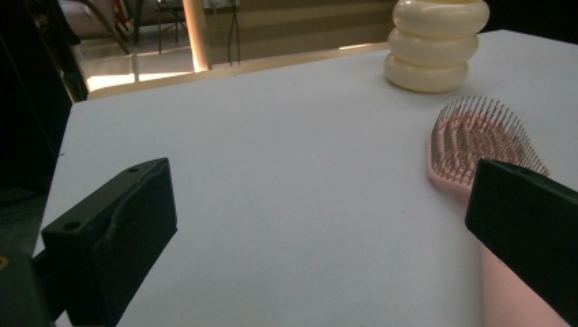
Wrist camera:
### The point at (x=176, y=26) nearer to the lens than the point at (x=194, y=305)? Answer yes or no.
no

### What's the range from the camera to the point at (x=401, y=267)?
Estimated at 6.8 inches.

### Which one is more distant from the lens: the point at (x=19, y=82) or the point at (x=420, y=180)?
It would be the point at (x=19, y=82).

